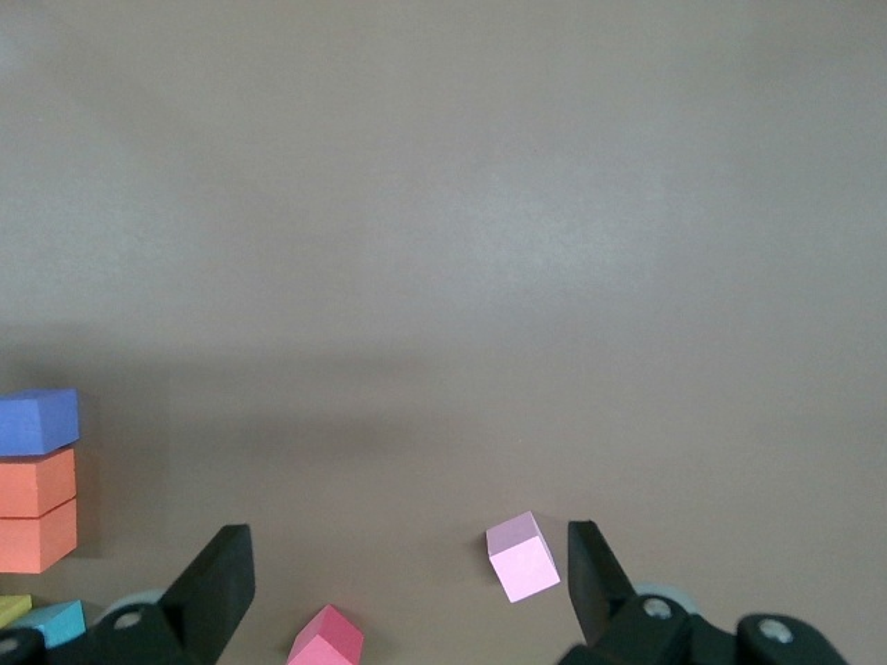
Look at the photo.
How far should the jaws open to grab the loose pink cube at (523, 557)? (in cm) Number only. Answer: 6.4
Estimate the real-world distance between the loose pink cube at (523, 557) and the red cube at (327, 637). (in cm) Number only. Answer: 24.0
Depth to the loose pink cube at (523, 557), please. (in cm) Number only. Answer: 58.5
